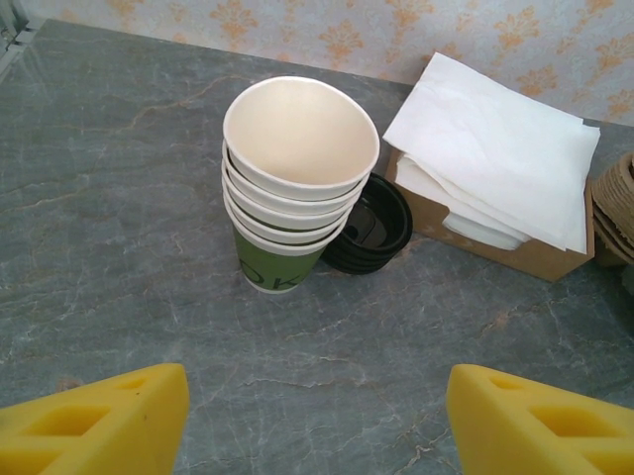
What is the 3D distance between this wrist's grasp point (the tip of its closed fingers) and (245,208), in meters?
0.159

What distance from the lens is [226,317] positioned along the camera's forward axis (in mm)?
332

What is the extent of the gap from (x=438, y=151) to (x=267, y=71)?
0.256 meters

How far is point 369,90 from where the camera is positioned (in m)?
0.530

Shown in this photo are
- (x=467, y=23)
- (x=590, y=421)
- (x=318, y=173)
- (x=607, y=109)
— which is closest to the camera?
(x=590, y=421)

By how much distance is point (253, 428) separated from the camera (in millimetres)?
292

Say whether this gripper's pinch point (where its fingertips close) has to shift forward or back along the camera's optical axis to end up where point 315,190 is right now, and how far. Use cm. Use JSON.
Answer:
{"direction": "forward", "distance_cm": 10.9}

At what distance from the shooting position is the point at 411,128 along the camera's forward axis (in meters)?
0.400

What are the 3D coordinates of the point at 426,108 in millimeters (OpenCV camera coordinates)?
(124, -142, 422)

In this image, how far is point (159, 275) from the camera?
341 millimetres

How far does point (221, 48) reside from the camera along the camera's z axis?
1.725 ft

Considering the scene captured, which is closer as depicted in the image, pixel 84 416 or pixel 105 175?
pixel 84 416

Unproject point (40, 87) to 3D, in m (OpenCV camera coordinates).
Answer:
(-0.302, -0.168, 0.428)

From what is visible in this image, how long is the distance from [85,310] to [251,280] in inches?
5.34

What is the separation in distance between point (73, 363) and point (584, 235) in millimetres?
472

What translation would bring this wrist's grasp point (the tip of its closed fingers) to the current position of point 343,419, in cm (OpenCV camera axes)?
(2.3, 10.9, 21.4)

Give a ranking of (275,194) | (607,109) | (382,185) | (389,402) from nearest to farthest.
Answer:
1. (275,194)
2. (389,402)
3. (382,185)
4. (607,109)

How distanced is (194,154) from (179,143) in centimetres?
2.2

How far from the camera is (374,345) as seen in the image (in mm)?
343

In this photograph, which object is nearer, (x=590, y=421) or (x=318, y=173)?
(x=590, y=421)

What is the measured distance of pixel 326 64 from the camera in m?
0.541

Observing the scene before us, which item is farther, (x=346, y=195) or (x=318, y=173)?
(x=318, y=173)

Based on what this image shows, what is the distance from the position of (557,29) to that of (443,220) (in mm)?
320

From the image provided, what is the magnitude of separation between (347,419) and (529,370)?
0.181 meters

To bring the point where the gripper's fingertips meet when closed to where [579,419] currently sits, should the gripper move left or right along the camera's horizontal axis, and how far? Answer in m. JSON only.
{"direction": "right", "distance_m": 0.047}

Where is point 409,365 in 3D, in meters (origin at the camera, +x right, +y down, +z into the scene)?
(0.085, 0.111, 0.339)

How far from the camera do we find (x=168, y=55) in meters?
0.492
